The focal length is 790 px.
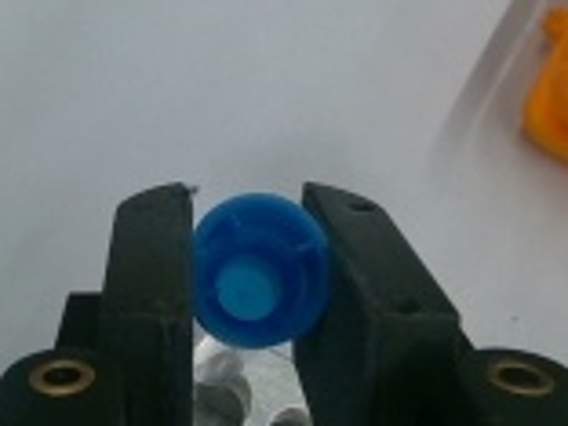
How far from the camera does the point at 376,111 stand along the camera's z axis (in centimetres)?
31.2

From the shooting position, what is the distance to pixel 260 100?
308 millimetres

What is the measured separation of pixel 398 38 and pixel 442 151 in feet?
0.167

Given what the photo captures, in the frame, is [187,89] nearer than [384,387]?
No

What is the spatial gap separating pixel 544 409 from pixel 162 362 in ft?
0.112

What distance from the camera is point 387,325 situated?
0.258 feet

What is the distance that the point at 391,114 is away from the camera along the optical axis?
31.2cm

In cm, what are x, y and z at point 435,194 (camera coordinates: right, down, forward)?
(5.4, -0.7, 30.2)

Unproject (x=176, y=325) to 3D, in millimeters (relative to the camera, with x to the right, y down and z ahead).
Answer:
(-11, 11, 76)

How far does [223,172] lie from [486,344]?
0.109 metres

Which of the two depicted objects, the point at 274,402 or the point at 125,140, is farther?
the point at 125,140

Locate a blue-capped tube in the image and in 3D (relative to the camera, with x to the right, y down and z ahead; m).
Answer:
(260,274), at (-0.003, 0.007, 0.093)

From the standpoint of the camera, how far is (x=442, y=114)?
1.031 feet

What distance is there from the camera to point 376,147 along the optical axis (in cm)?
30.6

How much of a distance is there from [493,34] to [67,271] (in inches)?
7.59

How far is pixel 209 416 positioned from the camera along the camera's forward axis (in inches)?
7.54

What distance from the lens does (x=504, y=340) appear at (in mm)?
285

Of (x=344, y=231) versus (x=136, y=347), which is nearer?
(x=136, y=347)
